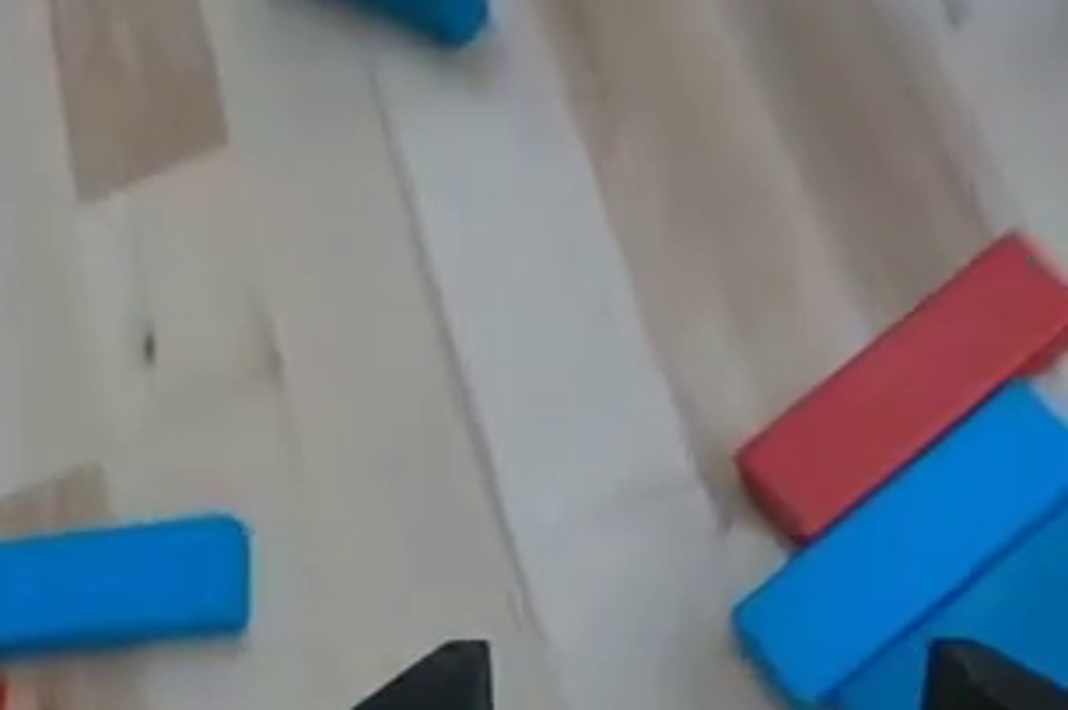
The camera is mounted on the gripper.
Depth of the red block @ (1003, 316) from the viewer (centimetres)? 23.1
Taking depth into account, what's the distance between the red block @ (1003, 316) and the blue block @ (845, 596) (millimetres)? 66
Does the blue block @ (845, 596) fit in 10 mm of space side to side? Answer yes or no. No.
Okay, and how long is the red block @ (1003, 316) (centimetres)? 7.5
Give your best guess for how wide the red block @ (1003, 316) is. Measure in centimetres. 2.3
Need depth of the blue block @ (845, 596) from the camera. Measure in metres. 0.223
